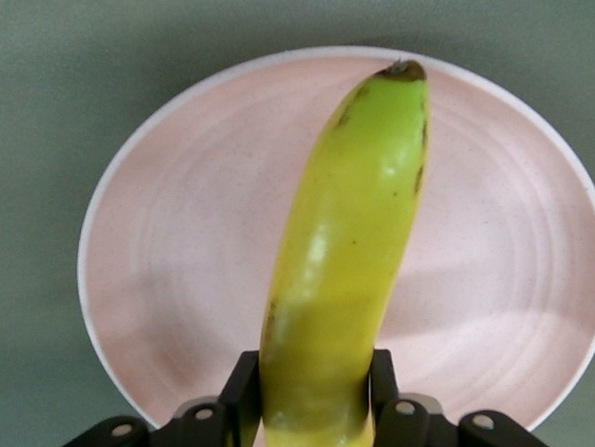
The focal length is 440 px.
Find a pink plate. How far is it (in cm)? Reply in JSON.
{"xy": [495, 321], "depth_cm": 19.1}
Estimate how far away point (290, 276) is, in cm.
12.7
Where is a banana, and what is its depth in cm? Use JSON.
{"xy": [358, 193], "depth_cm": 11.5}
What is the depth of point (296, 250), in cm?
12.5
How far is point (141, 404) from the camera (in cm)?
18.3
